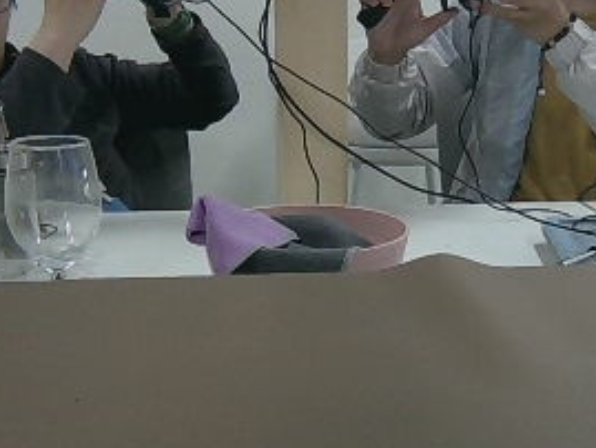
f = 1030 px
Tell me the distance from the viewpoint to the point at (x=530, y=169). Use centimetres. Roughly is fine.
171 cm.
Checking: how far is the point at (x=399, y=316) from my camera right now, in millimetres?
706 mm.
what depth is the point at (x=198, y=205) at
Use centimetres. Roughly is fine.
92 cm.
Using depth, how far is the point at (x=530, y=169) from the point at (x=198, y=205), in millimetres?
923 mm.
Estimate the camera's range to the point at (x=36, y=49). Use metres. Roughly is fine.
1.38 m.
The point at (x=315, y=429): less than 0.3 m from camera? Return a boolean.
False
